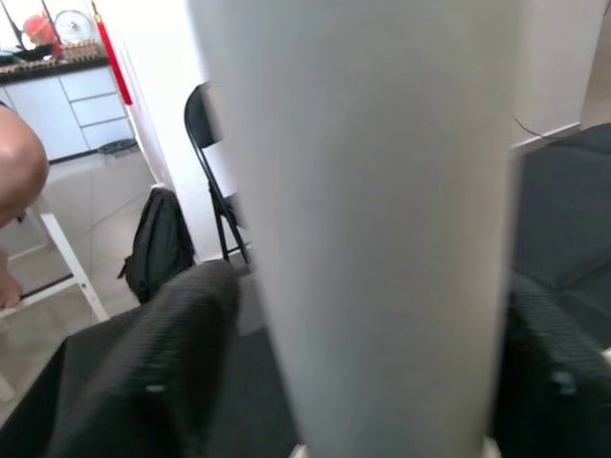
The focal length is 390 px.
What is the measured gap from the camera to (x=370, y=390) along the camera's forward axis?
0.060 m

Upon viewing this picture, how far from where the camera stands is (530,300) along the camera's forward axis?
64mm

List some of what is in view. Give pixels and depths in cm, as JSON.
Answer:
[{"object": "leg", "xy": [372, 211], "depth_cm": 5.1}]

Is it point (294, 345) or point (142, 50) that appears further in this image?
point (142, 50)

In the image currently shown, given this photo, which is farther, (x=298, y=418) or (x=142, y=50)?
(x=142, y=50)

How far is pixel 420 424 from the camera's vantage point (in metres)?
0.062

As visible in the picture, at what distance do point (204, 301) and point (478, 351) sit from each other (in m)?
0.048

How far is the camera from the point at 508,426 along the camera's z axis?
2.53 inches

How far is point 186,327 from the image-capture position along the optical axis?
0.216 feet

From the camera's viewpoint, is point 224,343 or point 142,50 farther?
point 142,50

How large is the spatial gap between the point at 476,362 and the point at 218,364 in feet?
0.150

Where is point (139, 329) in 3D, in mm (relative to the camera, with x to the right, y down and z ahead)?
(-28, 18, 64)

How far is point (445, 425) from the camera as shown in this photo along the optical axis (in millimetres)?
63

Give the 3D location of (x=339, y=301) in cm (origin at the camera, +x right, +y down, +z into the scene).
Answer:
(0.4, 1.1, 5.5)

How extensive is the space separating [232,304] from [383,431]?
3.9 cm

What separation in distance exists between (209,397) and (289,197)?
0.138 feet

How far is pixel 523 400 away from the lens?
0.061 meters

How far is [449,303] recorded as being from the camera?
5.5 centimetres
